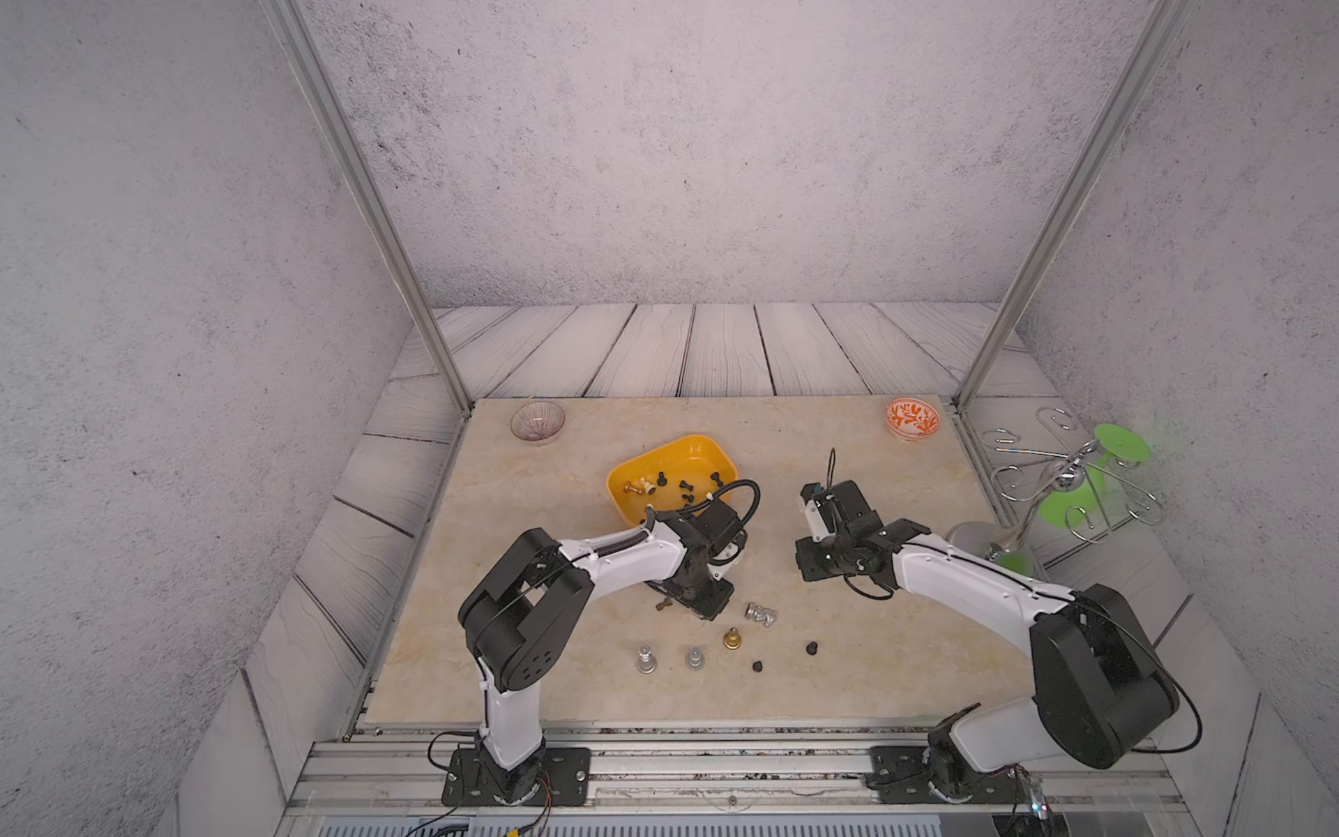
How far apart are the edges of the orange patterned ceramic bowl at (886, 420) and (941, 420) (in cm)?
11.3
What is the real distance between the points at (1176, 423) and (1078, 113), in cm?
49.6
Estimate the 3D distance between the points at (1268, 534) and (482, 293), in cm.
124.3
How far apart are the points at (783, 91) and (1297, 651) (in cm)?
95.6
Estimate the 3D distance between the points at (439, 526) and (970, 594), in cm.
92.3
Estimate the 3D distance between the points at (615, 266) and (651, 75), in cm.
32.5
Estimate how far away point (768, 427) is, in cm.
119.0
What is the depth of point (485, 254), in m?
0.991
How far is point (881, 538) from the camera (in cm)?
64.9
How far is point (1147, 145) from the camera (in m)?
0.768
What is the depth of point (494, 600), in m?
0.507
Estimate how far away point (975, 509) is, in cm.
105.5
